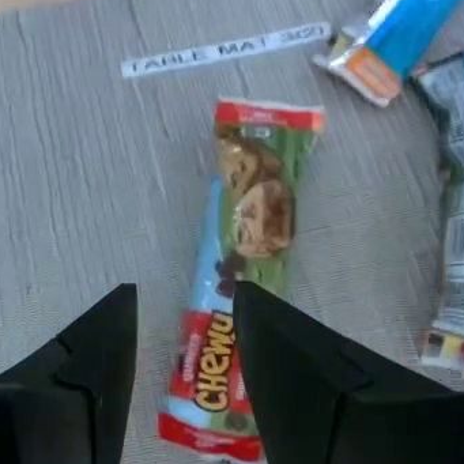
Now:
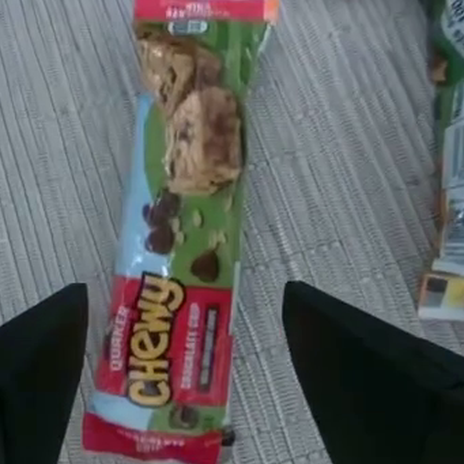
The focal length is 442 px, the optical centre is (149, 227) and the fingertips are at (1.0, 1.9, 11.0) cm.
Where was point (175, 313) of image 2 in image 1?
[235, 343]
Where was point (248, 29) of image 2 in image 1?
[300, 137]
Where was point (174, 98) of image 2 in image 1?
[243, 185]
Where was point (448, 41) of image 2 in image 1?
[452, 152]
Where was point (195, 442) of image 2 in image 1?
[242, 442]
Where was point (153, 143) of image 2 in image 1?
[224, 215]
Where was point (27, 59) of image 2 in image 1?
[128, 141]
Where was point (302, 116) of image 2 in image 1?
[338, 202]
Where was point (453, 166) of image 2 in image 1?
[452, 249]
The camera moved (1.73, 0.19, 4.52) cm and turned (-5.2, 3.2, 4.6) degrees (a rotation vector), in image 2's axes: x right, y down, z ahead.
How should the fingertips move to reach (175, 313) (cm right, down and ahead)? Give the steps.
Same point in image 1: (235, 343)
Lens distortion: small
With the camera's turn undone = (235, 343) rotated by (5.2, -3.2, -4.6) degrees = (215, 294)
Shift in x = 215 − 175 = 40 px
Pixels from centre = 215 − 149 = 66 px
Depth = (focal length × move right − pixels from centre × move ahead) ÷ shift = (442 × 1.73 − 66 × 4.52) ÷ 40 = (764.66 − 298.32) ÷ 40 = 466.34 ÷ 40 = 11.7 cm
Right of the camera = (x − centre x) × depth ÷ focal length = (175 − 149) × 11.7 ÷ 442 = 0.7 cm
Down from the camera = (y − centre y) × depth ÷ focal length = (313 − 227) × 11.7 ÷ 442 = 2.3 cm
From the fingertips = (right, down, depth) − fingertips = (0.7, 2.3, 11.7) − (1.0, 1.9, 11.0) = (-0.3, 0.4, 0.7) cm
Between the fingers? maybe
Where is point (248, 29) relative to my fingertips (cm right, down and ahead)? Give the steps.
Same point in image 1: (300, 137)
Lens distortion: small
With the camera's turn undone = (300, 137) rotated by (5.2, -3.2, -4.6) degrees = (267, 85)
Shift in y = 85 − 29 = 56 px
Pixels from centre = 85 − 227 = -142 px
Depth = (focal length × move down − pixels from centre × move ahead) ÷ shift = (442 × 0.19 − (-142) × 4.52) ÷ 56 = (83.98 − (-641.84)) ÷ 56 = 725.82 ÷ 56 = 13.0 cm
Right of the camera = (x − centre x) × depth ÷ focal length = (248 − 149) × 13.0 ÷ 442 = 2.9 cm
Down from the camera = (y − centre y) × depth ÷ focal length = (29 − 227) × 13.0 ÷ 442 = -5.8 cm
From the fingertips = (right, down, depth) − fingertips = (2.9, -5.8, 13.0) − (1.0, 1.9, 11.0) = (1.9, -7.7, 2.0) cm
Between the fingers? no
